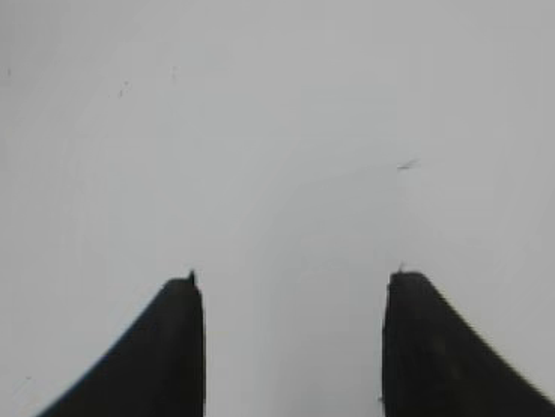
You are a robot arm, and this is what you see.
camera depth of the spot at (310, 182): 0.42 meters
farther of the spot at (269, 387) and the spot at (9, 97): the spot at (9, 97)
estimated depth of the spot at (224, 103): 0.45 meters
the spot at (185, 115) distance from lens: 0.44 meters
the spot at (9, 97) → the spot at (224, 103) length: 0.13 meters
